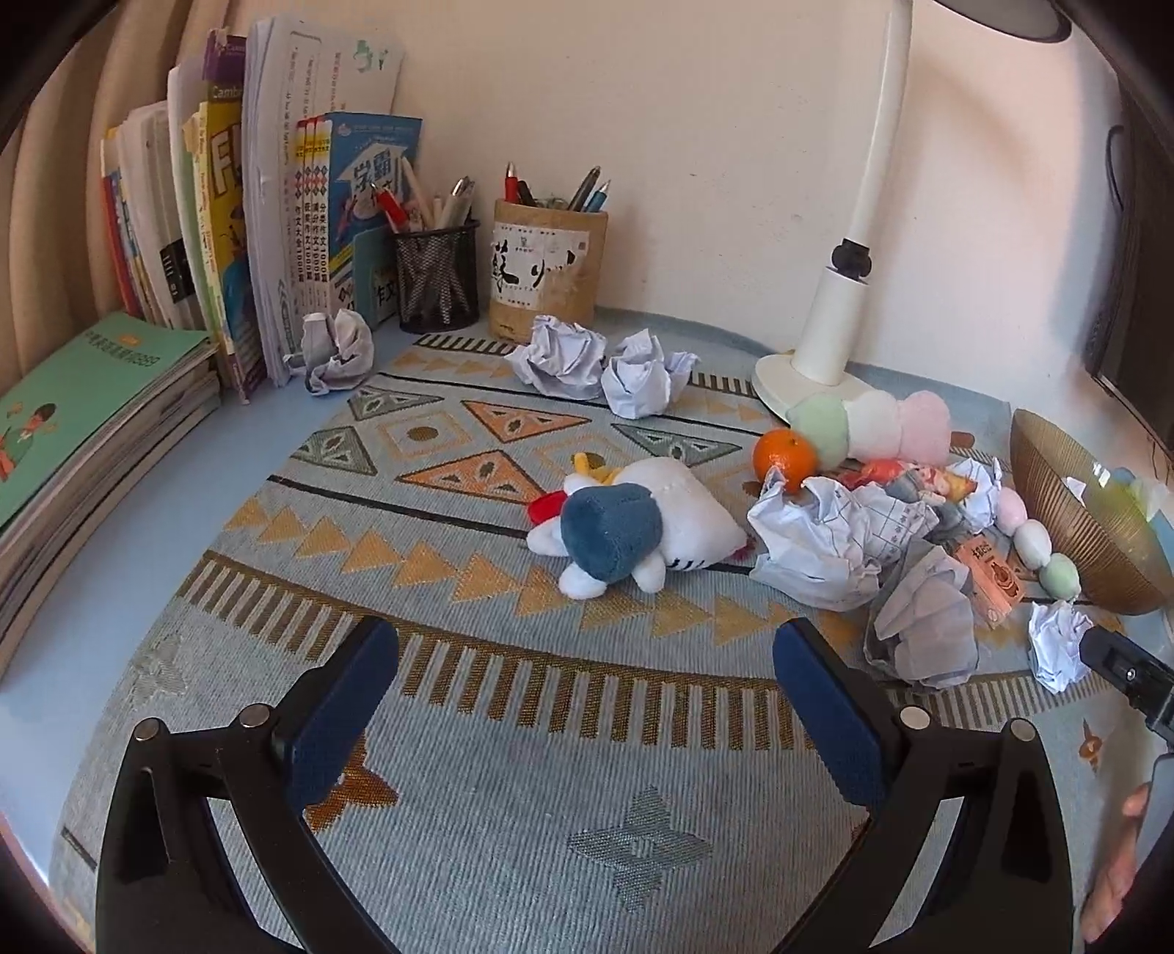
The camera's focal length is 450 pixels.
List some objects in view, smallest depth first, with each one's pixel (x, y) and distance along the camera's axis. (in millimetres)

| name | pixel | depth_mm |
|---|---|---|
| crumpled white paper | [921, 632] | 141 |
| crumpled white paper | [828, 544] | 164 |
| white plush toy | [654, 516] | 170 |
| pastel plush ball toy | [924, 417] | 217 |
| pastel plush ball toy | [874, 422] | 235 |
| pastel plush ball toy | [822, 419] | 249 |
| blue book | [359, 154] | 252 |
| crumpled white paper | [640, 381] | 267 |
| crumpled white paper | [339, 357] | 268 |
| crumpled white paper | [562, 359] | 286 |
| brown pen holder | [544, 260] | 318 |
| white desk lamp | [828, 337] | 330 |
| black mesh pen holder | [436, 269] | 352 |

